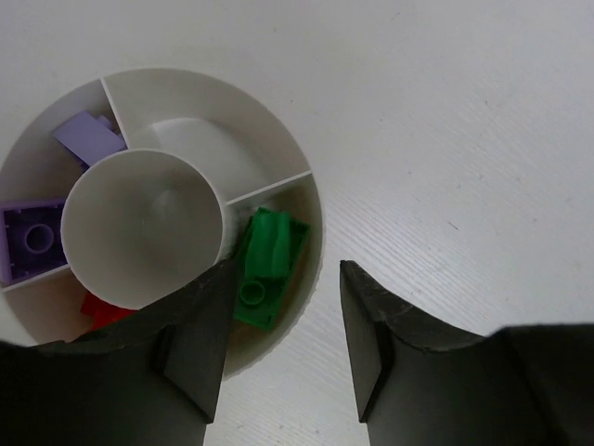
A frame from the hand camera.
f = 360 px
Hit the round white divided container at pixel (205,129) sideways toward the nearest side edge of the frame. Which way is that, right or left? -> left
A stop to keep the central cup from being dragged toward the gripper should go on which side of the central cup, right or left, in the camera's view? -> right
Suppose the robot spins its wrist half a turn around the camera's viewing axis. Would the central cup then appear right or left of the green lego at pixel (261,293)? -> right
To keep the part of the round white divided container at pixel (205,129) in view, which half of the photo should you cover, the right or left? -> right
